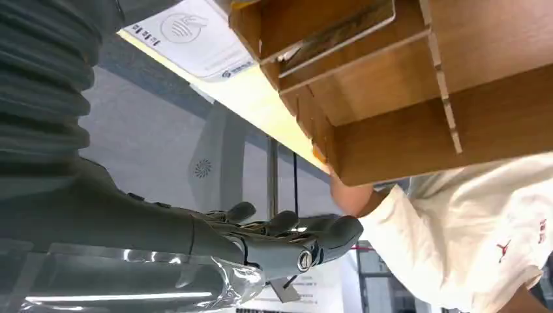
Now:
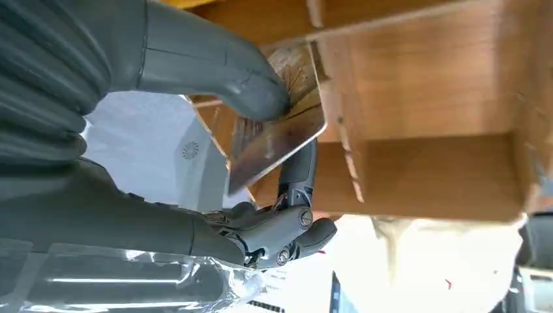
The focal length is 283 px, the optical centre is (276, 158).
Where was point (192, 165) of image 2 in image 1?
[207, 183]
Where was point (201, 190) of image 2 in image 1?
[221, 205]
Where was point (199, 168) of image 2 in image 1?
[215, 184]
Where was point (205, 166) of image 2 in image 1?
[221, 181]
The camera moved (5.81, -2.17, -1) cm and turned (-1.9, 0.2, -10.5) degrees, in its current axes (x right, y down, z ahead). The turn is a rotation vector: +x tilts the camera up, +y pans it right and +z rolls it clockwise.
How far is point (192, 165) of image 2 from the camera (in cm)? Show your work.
In image 1: (207, 183)
Lens distortion: small
Corrected for the turn = (207, 183) rotated by (1.9, -0.2, 10.5) degrees = (204, 161)
Disparity in x = 204 - 192 = 12 px
Pixels from centre = 204 - 276 = -72 px
Depth = (focal length * move right - pixels from centre * move ahead) / disparity = (283 * 5.81 - (-72) * (-1)) / 12 = (1644.23 - 72) / 12 = 1572.23 / 12 = 131.0 cm
